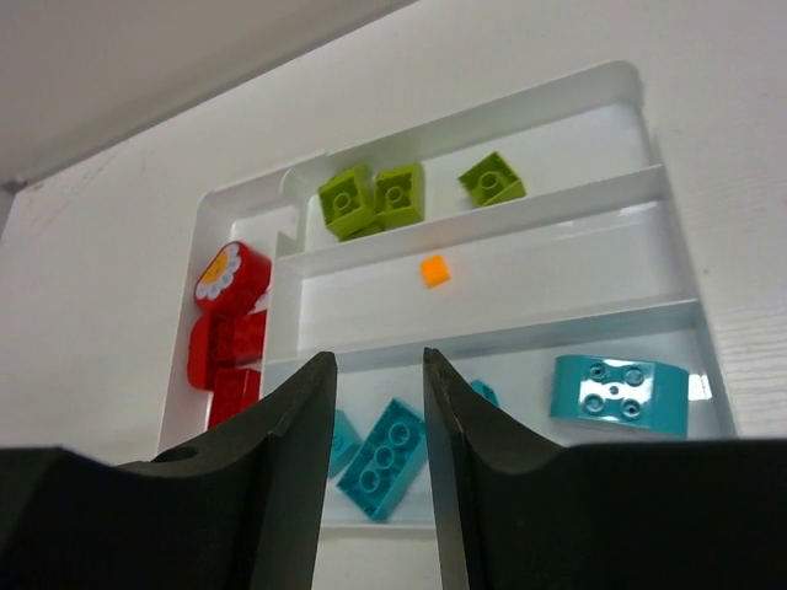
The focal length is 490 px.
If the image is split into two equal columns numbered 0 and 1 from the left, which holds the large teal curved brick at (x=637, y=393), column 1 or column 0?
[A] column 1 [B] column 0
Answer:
A
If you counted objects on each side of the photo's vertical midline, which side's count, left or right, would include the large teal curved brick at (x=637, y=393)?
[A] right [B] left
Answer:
A
